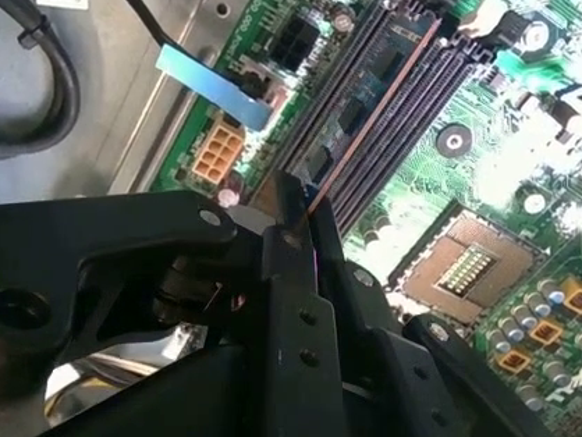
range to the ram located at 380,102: 0.171 metres
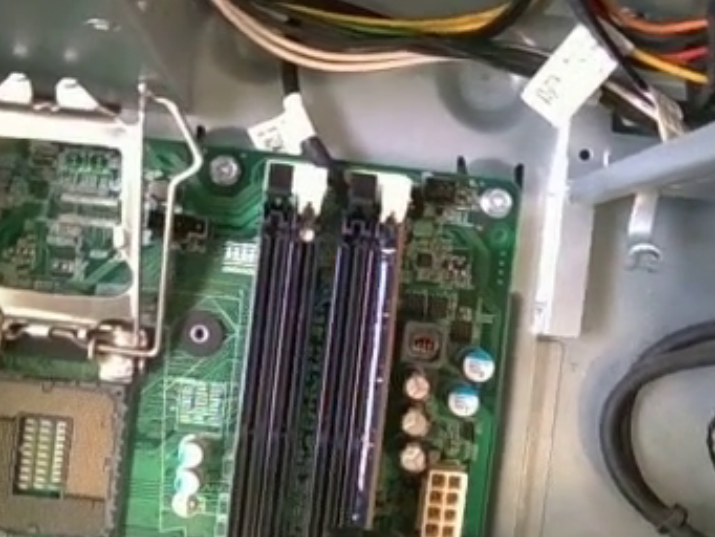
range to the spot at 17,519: 0.208 metres
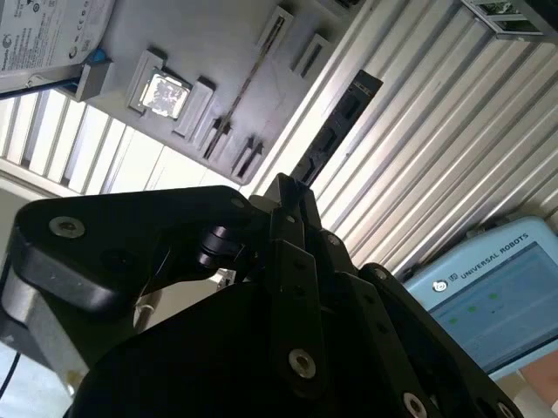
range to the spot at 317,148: 0.148 metres
